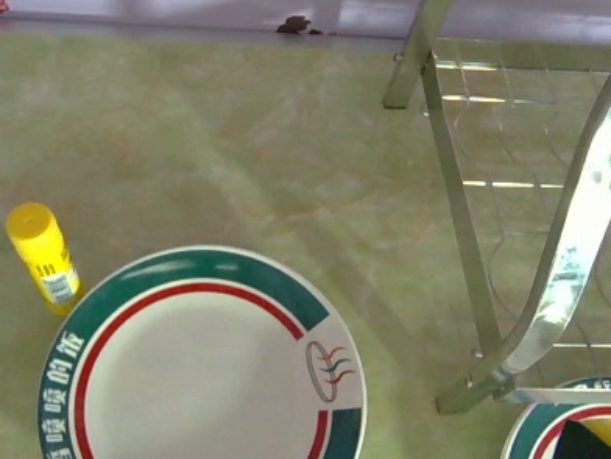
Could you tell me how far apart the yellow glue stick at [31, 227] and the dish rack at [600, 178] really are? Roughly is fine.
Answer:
About 28 centimeters.
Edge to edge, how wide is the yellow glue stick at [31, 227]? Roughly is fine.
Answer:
About 2 centimeters.
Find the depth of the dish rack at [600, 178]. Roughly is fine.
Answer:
About 25 centimeters.
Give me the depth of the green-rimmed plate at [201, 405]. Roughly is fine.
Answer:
About 39 centimeters.
